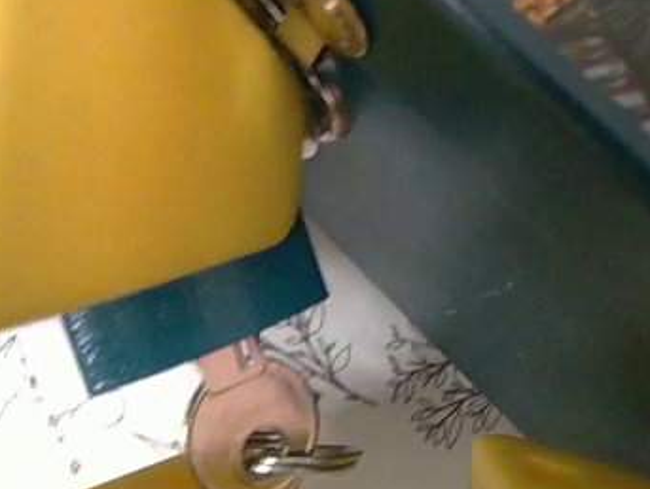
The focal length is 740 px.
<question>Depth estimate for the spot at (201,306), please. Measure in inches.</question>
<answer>2.6 inches.</answer>
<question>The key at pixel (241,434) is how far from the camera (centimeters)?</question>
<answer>8.4 centimeters.</answer>
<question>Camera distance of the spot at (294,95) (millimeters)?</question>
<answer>68 millimeters.</answer>
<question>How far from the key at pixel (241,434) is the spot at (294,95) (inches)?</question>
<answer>1.5 inches.</answer>
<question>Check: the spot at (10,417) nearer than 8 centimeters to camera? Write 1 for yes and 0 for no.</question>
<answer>0</answer>
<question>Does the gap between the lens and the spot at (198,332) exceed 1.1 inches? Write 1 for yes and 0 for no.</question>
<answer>1</answer>
